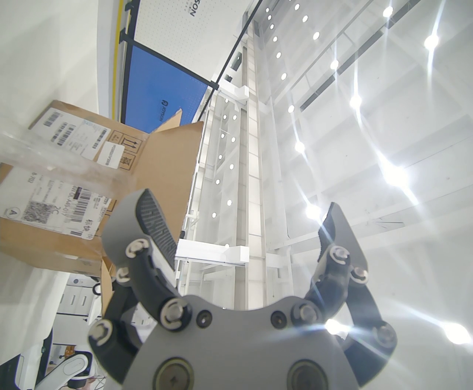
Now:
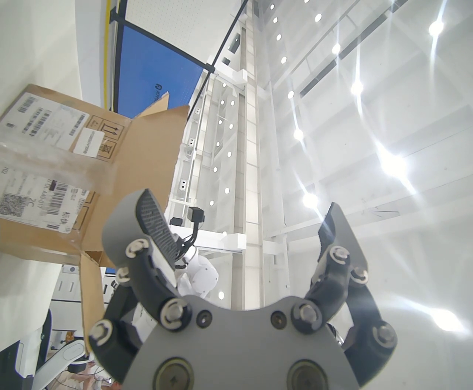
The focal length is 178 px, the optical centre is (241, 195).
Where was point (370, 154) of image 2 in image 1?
[371, 165]
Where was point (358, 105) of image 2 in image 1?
[358, 117]
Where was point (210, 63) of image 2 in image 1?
[214, 81]
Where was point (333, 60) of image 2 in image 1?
[332, 75]
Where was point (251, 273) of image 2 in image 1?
[255, 286]
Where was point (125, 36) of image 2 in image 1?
[134, 55]
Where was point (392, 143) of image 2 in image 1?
[393, 153]
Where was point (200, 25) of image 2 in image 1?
[204, 45]
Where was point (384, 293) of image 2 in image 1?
[391, 303]
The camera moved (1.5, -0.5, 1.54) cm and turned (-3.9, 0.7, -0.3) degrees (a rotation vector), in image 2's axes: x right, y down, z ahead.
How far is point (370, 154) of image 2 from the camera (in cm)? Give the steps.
Same point in image 1: (371, 165)
Lens distortion: small
Corrected for the turn = (371, 165) rotated by (3.9, -0.7, 0.3) degrees = (370, 153)
Disparity in y = 153 - 154 = -1 px, too small to triangulate
Depth by eye ≈ 336.4 cm
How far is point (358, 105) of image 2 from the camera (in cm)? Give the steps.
Same point in image 1: (358, 117)
Lens distortion: too large to triangulate
Depth by eye ≈ 360.6 cm
